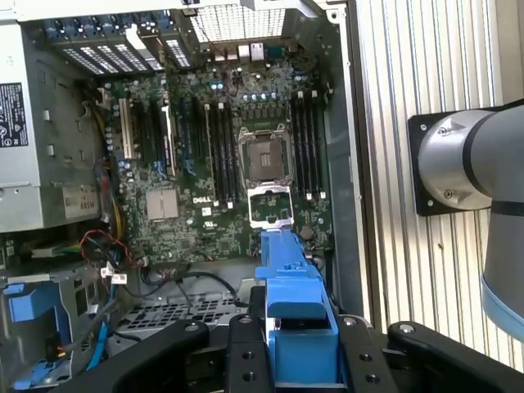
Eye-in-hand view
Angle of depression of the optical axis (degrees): 87
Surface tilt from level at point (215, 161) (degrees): 5
